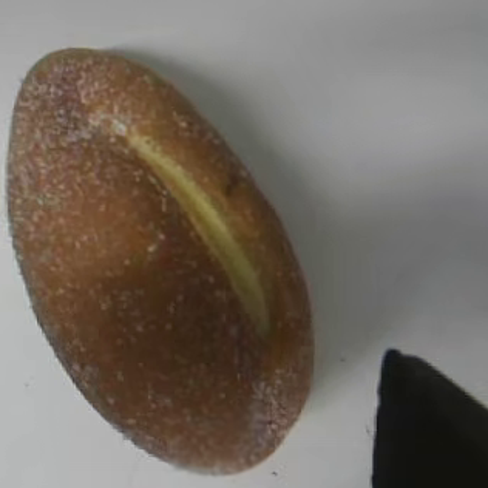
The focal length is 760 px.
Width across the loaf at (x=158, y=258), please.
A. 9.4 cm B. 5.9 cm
B
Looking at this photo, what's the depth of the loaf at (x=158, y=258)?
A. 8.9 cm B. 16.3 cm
B
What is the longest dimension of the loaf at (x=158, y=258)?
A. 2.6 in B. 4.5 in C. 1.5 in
B
